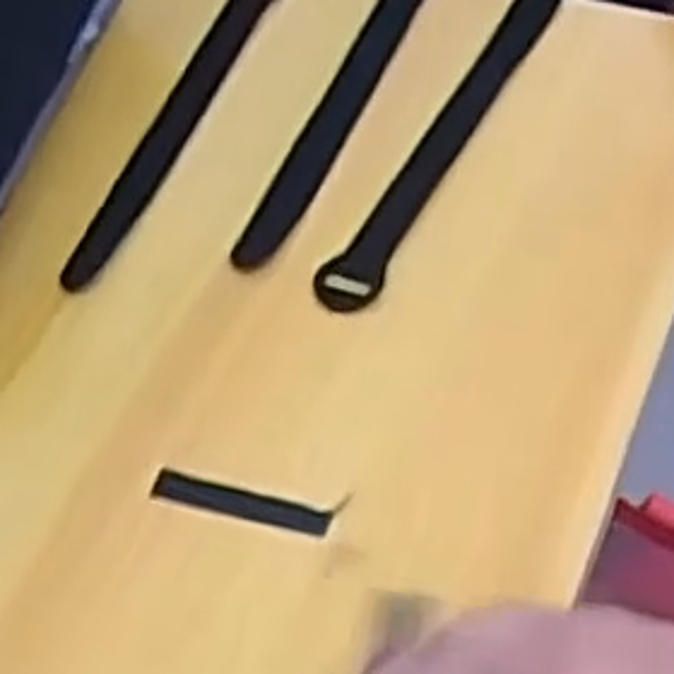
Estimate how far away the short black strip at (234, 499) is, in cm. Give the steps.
Endpoints: (152, 483), (332, 524)
True size ≈ 6.0 cm
Apparent size = sqrt((332 - 152)^2 + (524 - 483)^2) = 185 px
Focal length ≈ 1440 px
Depth = focal length * true size / apparent size = 1440 * 6.0 / 185 = 46.7 cm
